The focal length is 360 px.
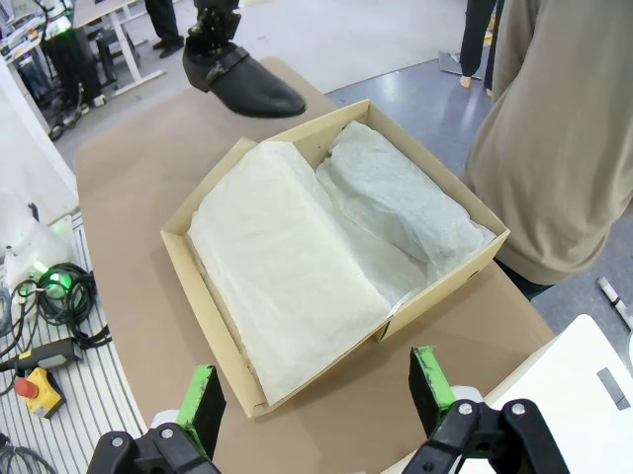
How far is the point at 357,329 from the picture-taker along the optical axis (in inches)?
15.05

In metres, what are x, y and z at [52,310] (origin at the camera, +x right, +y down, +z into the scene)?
(-0.545, 0.132, 0.618)

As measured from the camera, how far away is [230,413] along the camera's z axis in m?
0.463

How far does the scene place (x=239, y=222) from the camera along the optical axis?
48.1cm

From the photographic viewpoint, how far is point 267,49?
226.6 cm

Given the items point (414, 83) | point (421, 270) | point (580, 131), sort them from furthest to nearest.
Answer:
point (414, 83) > point (421, 270) > point (580, 131)

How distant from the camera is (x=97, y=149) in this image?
0.837m

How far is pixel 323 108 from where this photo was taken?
721mm

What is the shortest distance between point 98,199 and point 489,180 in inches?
31.64

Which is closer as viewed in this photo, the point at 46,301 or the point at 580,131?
the point at 580,131

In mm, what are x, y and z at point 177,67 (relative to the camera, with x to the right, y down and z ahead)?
(-953, -1288, 2232)

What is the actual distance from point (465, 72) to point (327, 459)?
2137 mm

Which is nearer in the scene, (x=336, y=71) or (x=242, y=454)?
(x=242, y=454)

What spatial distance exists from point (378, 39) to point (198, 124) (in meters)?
1.941

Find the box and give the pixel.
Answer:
(203, 301)

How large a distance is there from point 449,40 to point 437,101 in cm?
68.1

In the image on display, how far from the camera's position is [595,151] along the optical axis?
0.342 metres

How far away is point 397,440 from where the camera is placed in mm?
406
